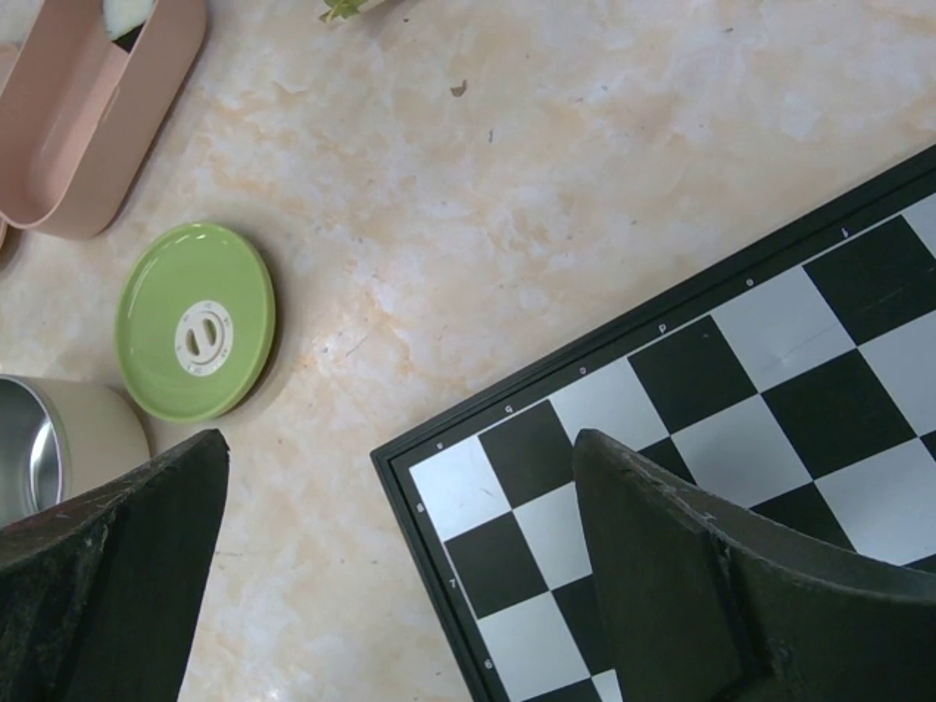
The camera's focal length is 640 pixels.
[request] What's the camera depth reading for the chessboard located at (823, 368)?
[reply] 0.229 m
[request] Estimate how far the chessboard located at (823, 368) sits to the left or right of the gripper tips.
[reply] 0.152 m to the right
